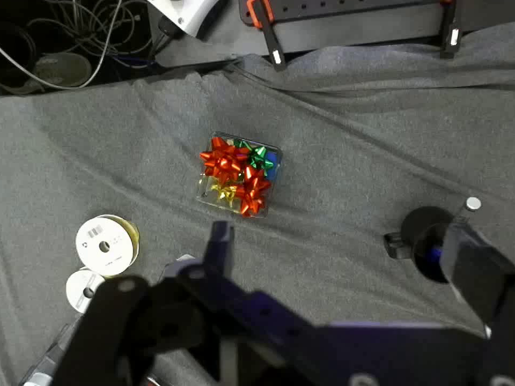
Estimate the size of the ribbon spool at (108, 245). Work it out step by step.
True size ≈ 11.3 cm
Edges: (78, 230), (136, 259)
Size in pixels = √((136 - 78)² + (259 - 230)²) = 65 px
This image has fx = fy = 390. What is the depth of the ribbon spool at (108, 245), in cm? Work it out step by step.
Distance = focal length × true size / size in pixels = 390 × 11.3 / 65 = 67.8 cm
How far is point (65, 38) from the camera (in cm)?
148.6
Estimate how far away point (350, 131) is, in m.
0.590
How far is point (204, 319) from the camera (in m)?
0.107
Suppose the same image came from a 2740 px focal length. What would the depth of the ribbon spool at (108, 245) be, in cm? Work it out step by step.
Distance = focal length × true size / size in pixels = 2740 × 11.3 / 65 = 476.3 cm
